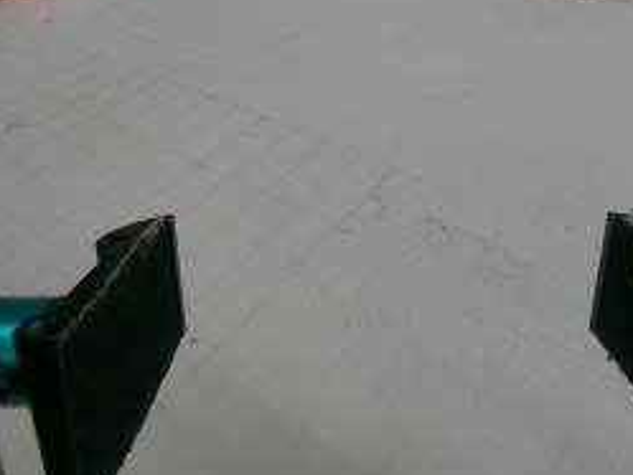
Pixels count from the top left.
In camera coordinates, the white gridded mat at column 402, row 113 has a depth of 28.4 centimetres.
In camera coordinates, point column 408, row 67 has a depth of 31.9 centimetres.
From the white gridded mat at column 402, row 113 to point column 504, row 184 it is 7.2 centimetres.
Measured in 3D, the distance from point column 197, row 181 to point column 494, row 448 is 16.2 centimetres.
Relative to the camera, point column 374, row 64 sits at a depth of 32.4 centimetres.
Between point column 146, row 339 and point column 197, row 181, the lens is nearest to point column 146, row 339.
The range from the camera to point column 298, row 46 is 34.5 centimetres.
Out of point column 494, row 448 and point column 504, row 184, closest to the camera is point column 494, row 448.
